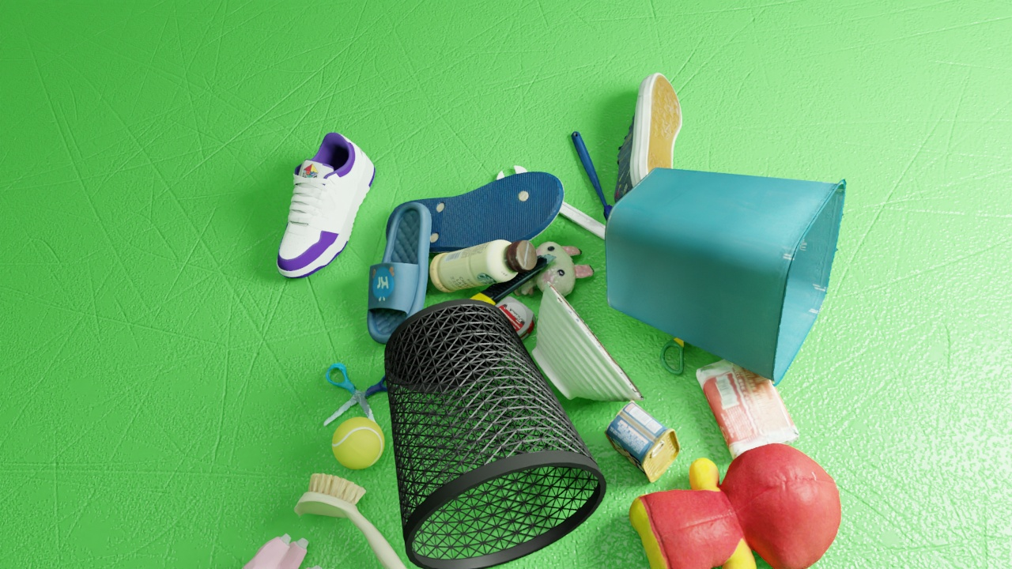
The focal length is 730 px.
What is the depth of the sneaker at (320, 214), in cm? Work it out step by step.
Edges: (345, 137), (287, 277)
Actual span parallel to the image plane ≈ 23.4 cm
Span in the image = √((345 - 287)² + (277 - 137)²) = 152 px
Distance = focal length × actual span / span in the image = 730 × 23.4 / 152 = 112.4 cm
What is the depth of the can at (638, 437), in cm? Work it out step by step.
Edges: (617, 413), (671, 464)
Actual span parallel to the image plane ≈ 8.3 cm
Span in the image = √((671 - 617)² + (464 - 413)²) = 74 px
Distance = focal length × actual span / span in the image = 730 × 8.3 / 74 = 81.9 cm
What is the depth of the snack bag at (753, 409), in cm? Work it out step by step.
Edges: (724, 360), (762, 445)
Actual span parallel to the image plane ≈ 10.9 cm
Span in the image = √((762 - 724)² + (445 - 360)²) = 93 px
Distance = focal length × actual span / span in the image = 730 × 10.9 / 93 = 85.6 cm
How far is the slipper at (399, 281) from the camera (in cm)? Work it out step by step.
Edges: (399, 205), (387, 341)
Actual span parallel to the image plane ≈ 19.3 cm
Span in the image = √((399 - 387)² + (341 - 205)²) = 137 px
Distance = focal length × actual span / span in the image = 730 × 19.3 / 137 = 102.8 cm
